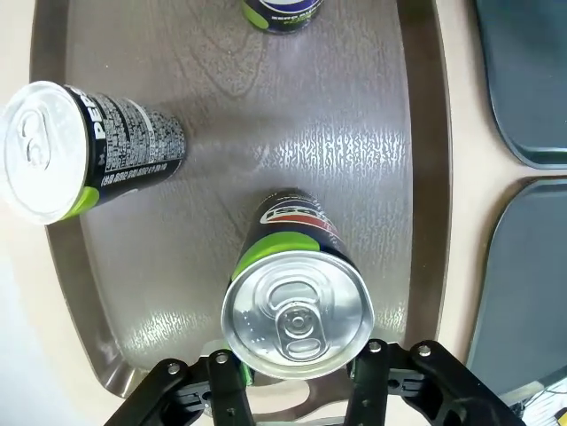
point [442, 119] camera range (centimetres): 18.3
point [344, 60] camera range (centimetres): 19.1
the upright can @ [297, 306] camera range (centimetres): 10.1
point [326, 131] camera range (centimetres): 20.3
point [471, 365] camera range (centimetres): 25.6
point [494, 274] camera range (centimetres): 23.2
